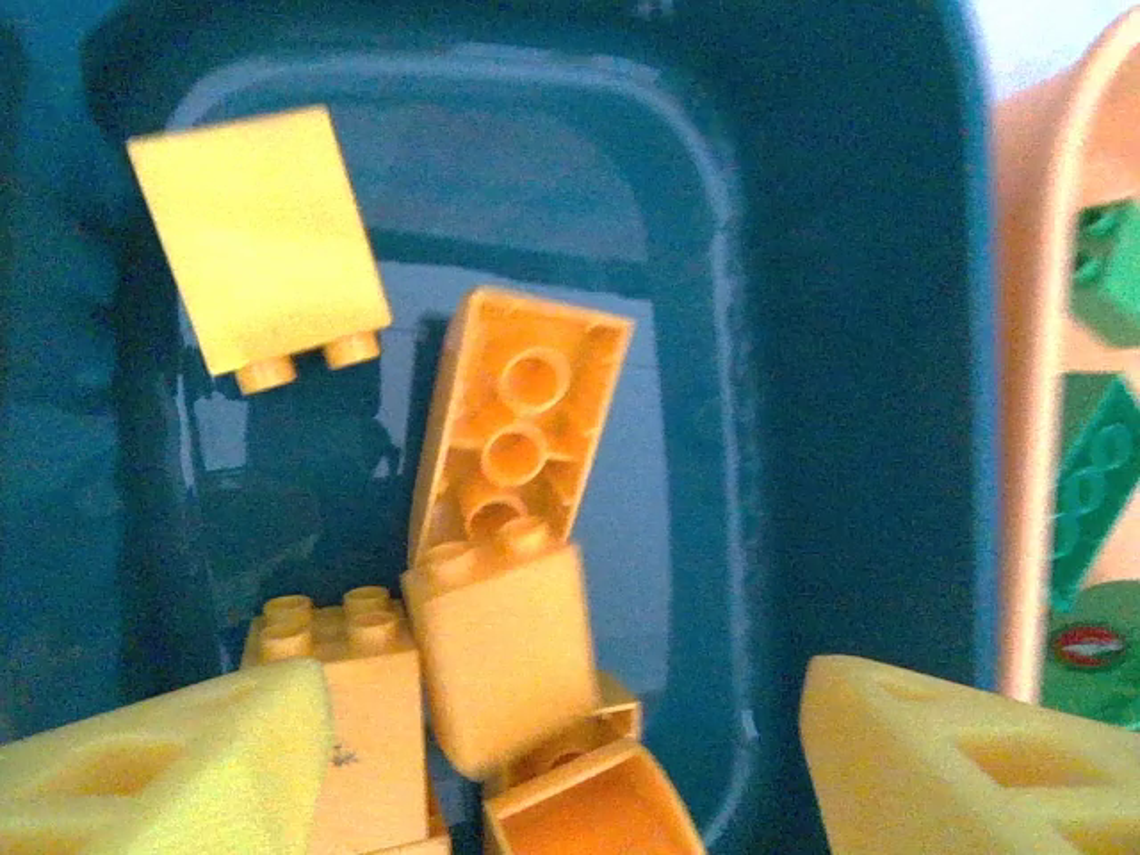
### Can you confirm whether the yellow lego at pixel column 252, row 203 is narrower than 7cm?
Yes.

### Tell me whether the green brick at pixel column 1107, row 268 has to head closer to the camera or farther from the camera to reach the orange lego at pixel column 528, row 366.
Closer.

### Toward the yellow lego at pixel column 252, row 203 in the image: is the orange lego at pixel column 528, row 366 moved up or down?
Up.

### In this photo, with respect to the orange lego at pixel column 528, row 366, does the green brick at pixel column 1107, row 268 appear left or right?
Right.

